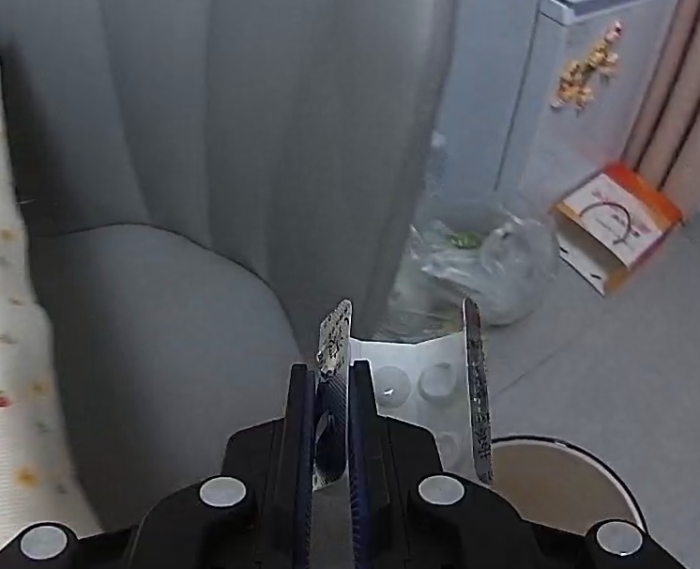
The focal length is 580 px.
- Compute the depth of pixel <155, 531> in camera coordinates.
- 2.7 inches
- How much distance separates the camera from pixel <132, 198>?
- 23.7 inches
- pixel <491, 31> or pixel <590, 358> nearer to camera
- Pixel <491, 31>
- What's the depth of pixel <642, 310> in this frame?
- 44.2 inches
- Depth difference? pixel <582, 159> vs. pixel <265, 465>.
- 40.4 inches
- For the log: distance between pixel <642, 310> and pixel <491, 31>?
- 26.1 inches
